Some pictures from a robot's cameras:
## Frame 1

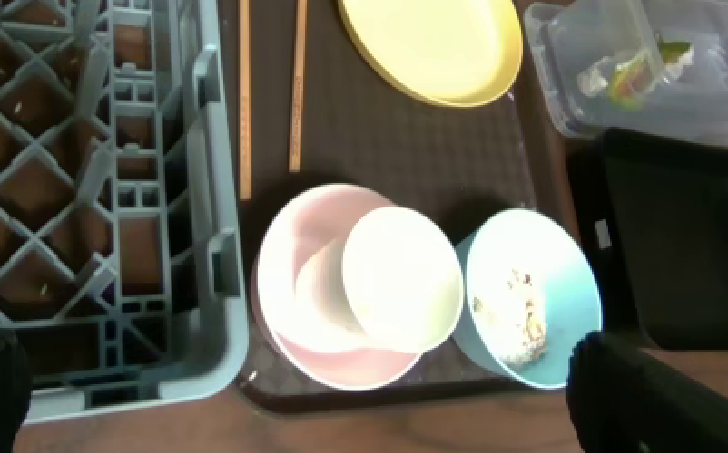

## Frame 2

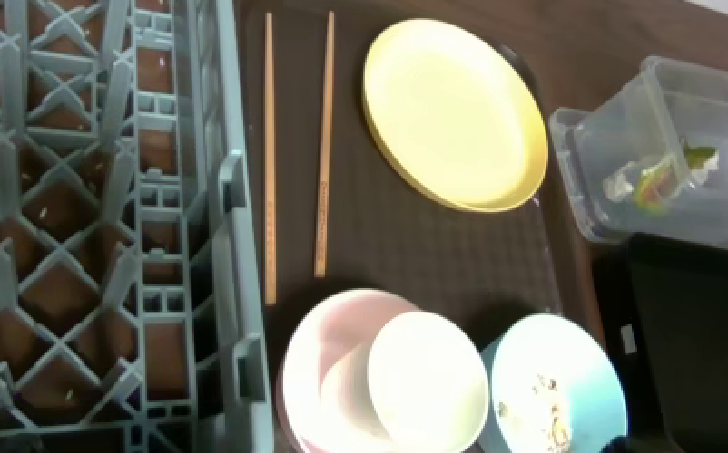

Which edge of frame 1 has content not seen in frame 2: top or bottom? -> bottom
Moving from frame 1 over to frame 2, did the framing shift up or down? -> up
